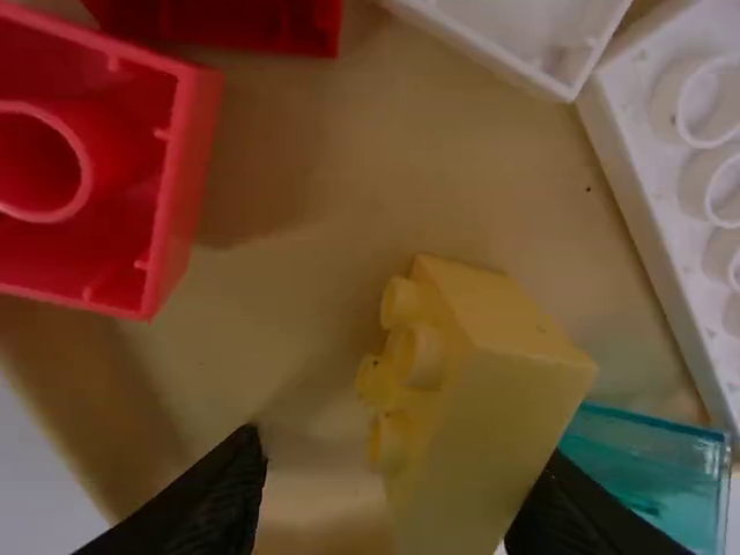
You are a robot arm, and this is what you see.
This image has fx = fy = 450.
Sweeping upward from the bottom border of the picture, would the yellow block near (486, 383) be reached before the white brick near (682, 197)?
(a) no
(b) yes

(b) yes

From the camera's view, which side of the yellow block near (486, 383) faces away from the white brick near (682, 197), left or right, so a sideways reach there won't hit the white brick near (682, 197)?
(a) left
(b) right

(a) left

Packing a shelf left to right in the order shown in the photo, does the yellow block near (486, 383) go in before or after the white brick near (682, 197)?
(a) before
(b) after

(a) before

